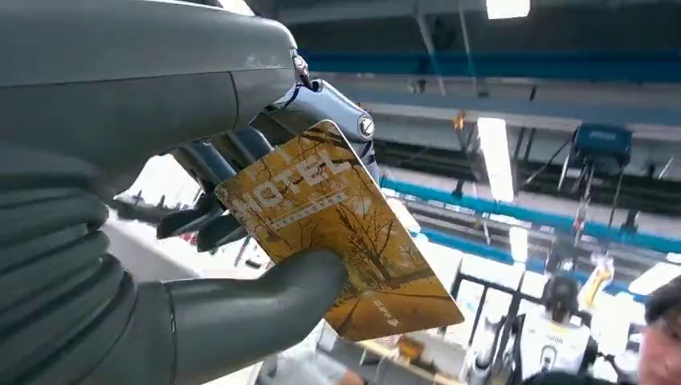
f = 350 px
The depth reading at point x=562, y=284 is 161 cm.
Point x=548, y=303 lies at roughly 159 cm from the camera.
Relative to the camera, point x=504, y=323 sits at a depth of 169 cm.
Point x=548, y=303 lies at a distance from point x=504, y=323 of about 23 cm.
